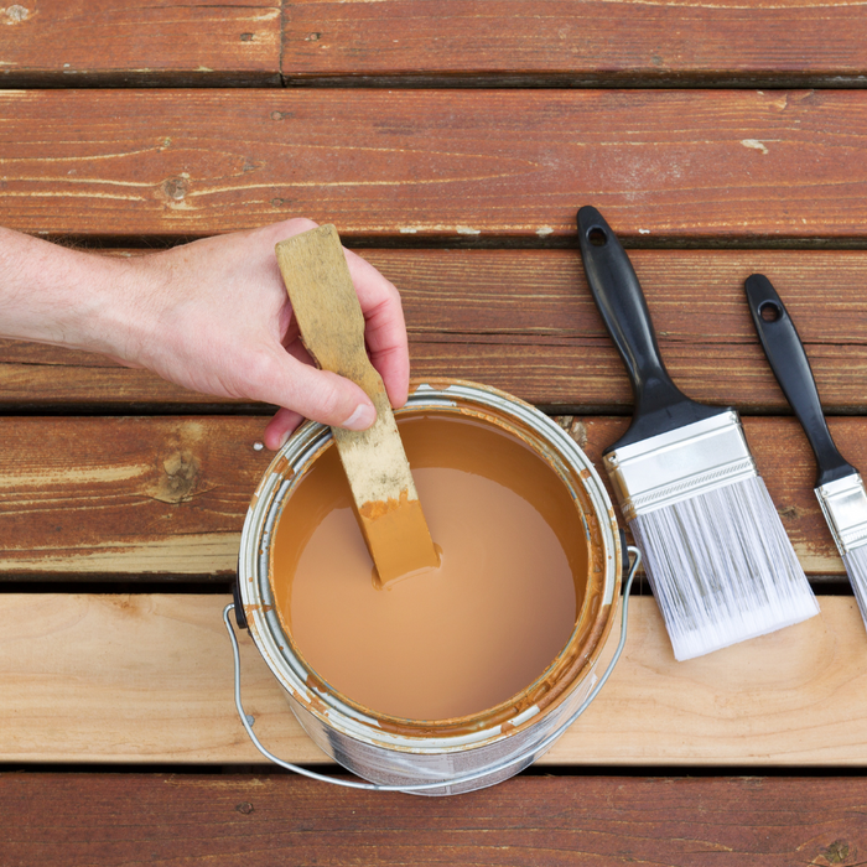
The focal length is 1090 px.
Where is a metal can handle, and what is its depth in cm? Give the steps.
Position in the image: (453, 779)
Edges: (260, 749), (609, 675)
Apparent size = sqrt((609 - 260)^2 + (749 - 675)^2) = 357 px
Actual size: about 17.3 cm
Distance from the camera = focal length * actual size / apparent size = 1090 * 17.3 / 357 = 52.8 cm
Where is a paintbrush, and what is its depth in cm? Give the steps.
Position in the image: (690, 486)
Edges: (582, 211), (746, 638)
Apparent size = sqrt((746 - 582)^2 + (638 - 211)^2) = 457 px
Actual size: about 23.5 cm
Distance from the camera = focal length * actual size / apparent size = 1090 * 23.5 / 457 = 56.1 cm
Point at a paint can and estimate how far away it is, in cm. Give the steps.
Position in the image: (477, 732)
Edges: (358, 773), (544, 416)
Apparent size = sqrt((544 - 358)^2 + (773 - 416)^2) = 403 px
Actual size: about 17.5 cm
Distance from the camera = focal length * actual size / apparent size = 1090 * 17.5 / 403 = 47.3 cm
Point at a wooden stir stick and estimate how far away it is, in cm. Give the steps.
Position in the image: (373, 444)
Edges: (304, 233), (408, 572)
Apparent size = sqrt((408 - 304)^2 + (572 - 233)^2) = 355 px
Actual size: about 15.7 cm
Distance from the camera = focal length * actual size / apparent size = 1090 * 15.7 / 355 = 48.2 cm
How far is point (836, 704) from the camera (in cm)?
56.5
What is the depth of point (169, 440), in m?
0.594
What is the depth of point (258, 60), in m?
0.630
